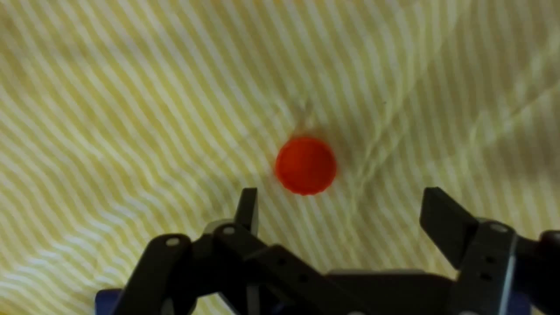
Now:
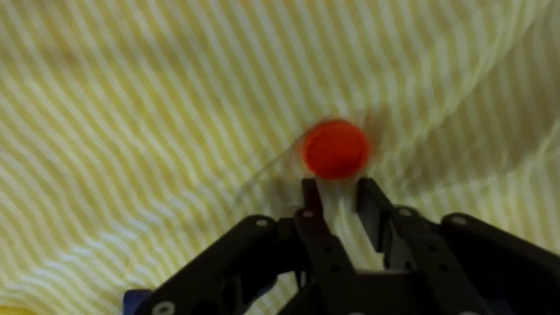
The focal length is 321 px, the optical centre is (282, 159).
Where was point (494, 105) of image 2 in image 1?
[428, 97]
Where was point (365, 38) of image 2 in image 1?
[298, 41]
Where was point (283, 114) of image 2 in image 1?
[228, 116]
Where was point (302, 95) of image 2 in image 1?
[245, 97]
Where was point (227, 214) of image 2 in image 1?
[186, 213]
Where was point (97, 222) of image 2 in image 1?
[62, 227]
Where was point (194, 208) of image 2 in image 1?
[154, 208]
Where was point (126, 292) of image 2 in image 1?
[97, 292]
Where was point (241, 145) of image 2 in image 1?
[192, 147]
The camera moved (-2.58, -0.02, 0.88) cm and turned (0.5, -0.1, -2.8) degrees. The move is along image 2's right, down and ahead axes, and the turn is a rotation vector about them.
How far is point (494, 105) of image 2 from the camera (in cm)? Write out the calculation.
Same point in image 1: (428, 97)
Lens distortion: small
With the camera's turn undone = (428, 97) rotated by (-0.5, 0.1, 2.8) degrees = (431, 107)
Parallax in x = 431 − 494 = -63 px
Pixels from centre = 431 − 282 = 149 px
Depth = (focal length × move right − pixels from centre × move ahead) / parallax = (321 × (-2.58) − 149 × 0.88) / (-63) = (-828.18 − 131.12) / (-63) = -959.3 / (-63) = 15.2 cm
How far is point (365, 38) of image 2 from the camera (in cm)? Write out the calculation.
Same point in image 1: (298, 41)
Lens distortion: small
With the camera's turn undone = (298, 41) rotated by (-0.5, 0.1, 2.8) degrees = (304, 45)
Parallax in x = 304 − 365 = -61 px
Pixels from centre = 304 − 282 = 22 px
Depth = (focal length × move right − pixels from centre × move ahead) / parallax = (321 × (-2.58) − 22 × 0.88) / (-61) = (-828.18 − 19.36) / (-61) = -847.54 / (-61) = 13.9 cm
